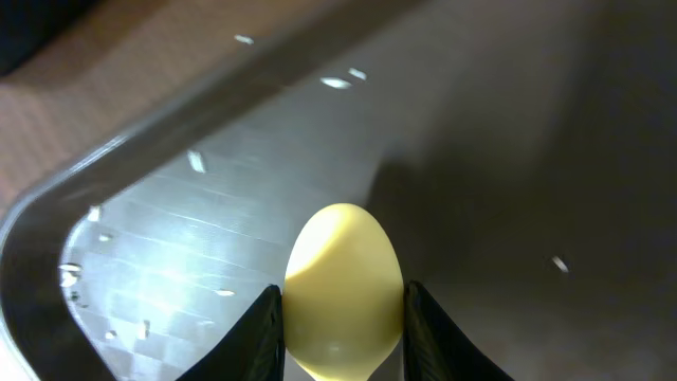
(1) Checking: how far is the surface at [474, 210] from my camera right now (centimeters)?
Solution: About 12.0 cm.
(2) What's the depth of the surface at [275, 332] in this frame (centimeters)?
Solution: About 8.2 cm.
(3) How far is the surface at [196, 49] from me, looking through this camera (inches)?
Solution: About 4.6 in.
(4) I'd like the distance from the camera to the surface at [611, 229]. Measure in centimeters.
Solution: About 11.8 cm.
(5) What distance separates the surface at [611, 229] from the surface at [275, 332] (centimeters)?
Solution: About 11.8 cm.
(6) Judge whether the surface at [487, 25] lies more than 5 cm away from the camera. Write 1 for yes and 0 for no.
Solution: 1
